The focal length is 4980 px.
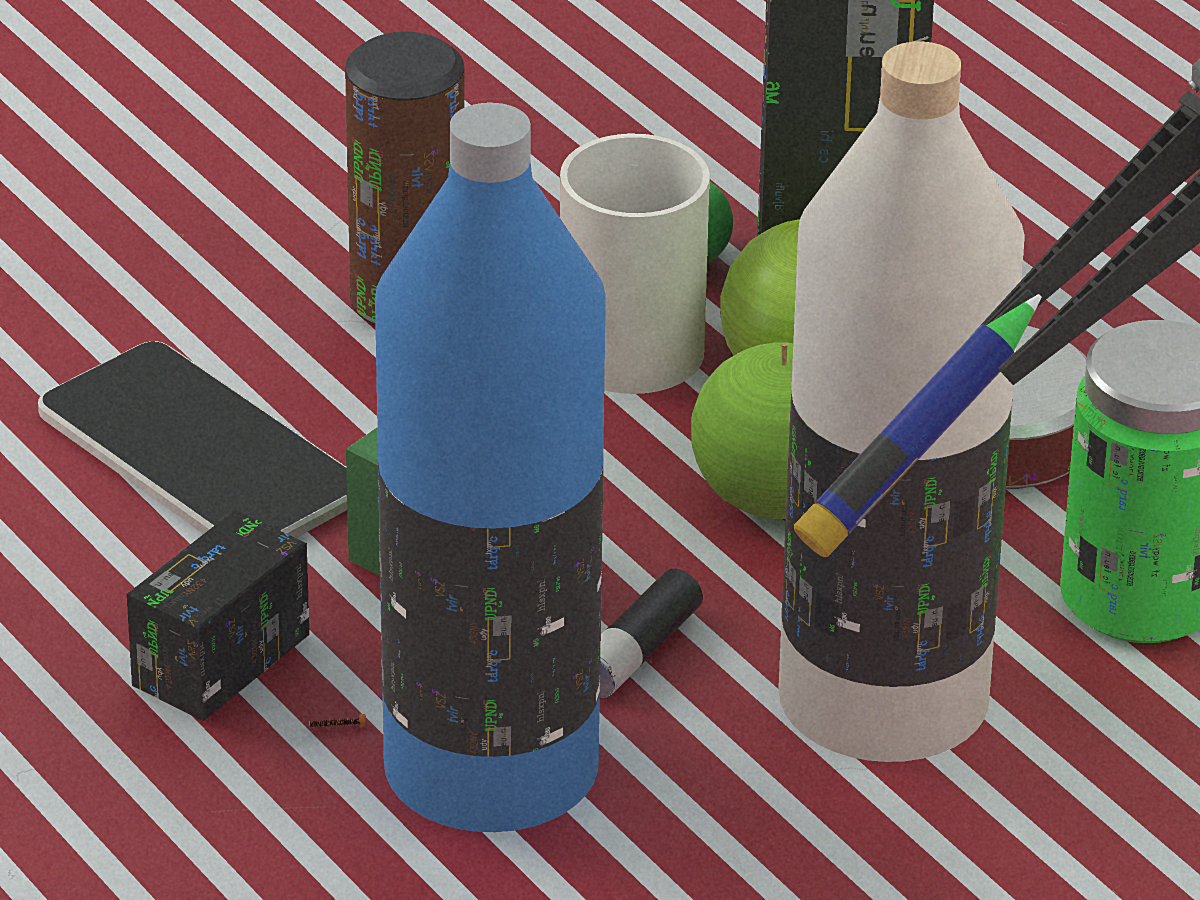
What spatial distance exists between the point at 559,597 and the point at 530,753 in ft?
0.248

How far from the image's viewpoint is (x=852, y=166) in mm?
1909

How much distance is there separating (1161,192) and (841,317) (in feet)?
0.492

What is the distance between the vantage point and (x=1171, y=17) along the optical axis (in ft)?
8.204

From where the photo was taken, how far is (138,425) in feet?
7.229

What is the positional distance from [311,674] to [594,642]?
0.156 metres

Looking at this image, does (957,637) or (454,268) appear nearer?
(454,268)

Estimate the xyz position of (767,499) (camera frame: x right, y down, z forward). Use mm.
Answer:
(72, 21, 2135)

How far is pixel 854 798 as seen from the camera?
202.1 centimetres

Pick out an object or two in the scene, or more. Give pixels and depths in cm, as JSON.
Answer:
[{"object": "phone", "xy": [196, 442], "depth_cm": 219.4}, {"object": "can", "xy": [395, 146], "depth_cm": 221.0}]

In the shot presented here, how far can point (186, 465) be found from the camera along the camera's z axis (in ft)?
7.154

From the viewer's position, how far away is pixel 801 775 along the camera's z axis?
203.2 cm

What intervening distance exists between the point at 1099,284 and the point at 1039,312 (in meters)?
0.516

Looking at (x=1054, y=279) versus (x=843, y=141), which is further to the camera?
(x=843, y=141)

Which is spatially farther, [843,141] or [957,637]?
[843,141]

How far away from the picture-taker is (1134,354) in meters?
2.053

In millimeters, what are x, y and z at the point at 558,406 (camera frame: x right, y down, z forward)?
(-16, -16, 1885)

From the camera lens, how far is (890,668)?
2.010 meters
